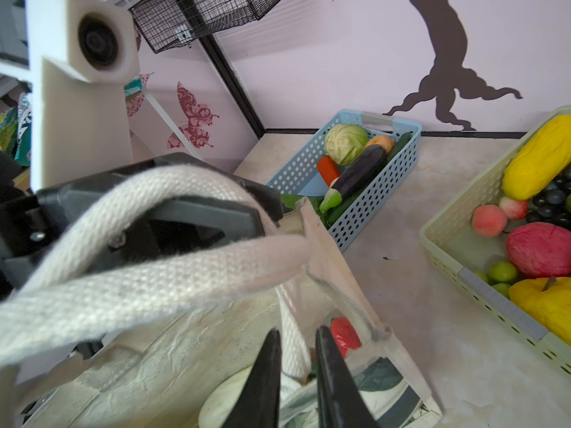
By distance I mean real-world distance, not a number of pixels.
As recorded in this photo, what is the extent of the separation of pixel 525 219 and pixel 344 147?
30.8 cm

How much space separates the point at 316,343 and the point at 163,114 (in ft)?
1.619

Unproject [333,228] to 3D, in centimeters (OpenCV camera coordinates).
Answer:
(7.6, 2.0, 37.9)

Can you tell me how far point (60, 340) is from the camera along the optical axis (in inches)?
2.56

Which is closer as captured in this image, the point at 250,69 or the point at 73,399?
the point at 73,399

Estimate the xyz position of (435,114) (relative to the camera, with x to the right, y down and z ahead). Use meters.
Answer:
(0.333, -0.207, 0.506)

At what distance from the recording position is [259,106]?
0.805 meters

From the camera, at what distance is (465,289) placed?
306mm

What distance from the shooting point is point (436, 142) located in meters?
0.487

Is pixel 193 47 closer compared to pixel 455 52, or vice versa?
pixel 455 52

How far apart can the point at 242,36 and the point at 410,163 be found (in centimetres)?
54.0

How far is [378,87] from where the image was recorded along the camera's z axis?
538 millimetres

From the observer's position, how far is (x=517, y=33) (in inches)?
13.86

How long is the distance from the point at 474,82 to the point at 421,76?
9.6cm

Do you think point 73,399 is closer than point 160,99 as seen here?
Yes

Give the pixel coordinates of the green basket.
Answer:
[445, 237]

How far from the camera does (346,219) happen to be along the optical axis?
1.285ft

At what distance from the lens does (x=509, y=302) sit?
23.2 cm

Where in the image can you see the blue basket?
[372,192]
